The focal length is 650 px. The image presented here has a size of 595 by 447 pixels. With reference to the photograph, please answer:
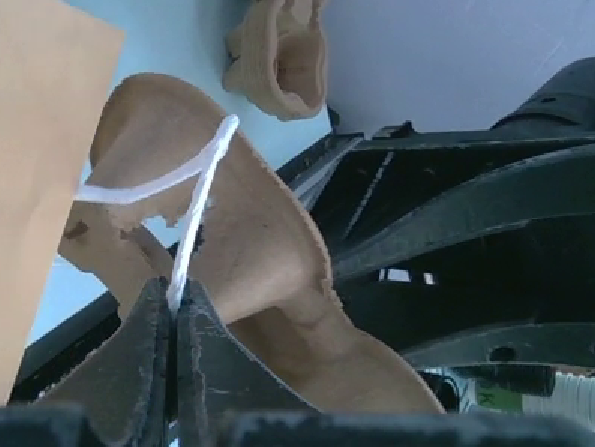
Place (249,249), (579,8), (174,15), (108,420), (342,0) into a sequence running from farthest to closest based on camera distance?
1. (342,0)
2. (579,8)
3. (174,15)
4. (249,249)
5. (108,420)

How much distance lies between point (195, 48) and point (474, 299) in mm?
417

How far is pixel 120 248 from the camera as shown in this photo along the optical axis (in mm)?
207

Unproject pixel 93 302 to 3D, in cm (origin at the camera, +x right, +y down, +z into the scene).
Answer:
(-15.9, 6.1, 48.2)

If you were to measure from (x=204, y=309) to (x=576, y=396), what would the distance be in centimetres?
113.6

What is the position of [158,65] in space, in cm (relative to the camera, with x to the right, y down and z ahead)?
(-12.3, -13.9, 55.0)

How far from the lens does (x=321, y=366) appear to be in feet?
0.73

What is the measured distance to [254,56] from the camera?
59.5cm

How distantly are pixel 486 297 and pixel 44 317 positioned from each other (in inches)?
12.30

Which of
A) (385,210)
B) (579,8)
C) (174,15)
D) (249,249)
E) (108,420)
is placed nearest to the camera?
(108,420)

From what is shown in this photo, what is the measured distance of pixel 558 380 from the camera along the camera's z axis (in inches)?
44.62

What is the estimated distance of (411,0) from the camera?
0.78 metres

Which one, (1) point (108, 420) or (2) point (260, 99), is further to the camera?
(2) point (260, 99)

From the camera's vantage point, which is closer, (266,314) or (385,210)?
(266,314)

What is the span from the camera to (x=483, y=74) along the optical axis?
2.581ft

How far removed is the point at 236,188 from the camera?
0.663 feet

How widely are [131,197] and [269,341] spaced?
2.70 inches

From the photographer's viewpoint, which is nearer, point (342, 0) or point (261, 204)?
point (261, 204)

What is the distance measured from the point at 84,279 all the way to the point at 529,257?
0.33m

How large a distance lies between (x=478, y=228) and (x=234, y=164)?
86mm

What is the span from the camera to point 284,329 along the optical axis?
0.726ft

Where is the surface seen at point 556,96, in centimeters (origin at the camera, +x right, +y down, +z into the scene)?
(10.8, -5.4, 29.7)

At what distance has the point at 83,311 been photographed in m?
0.47
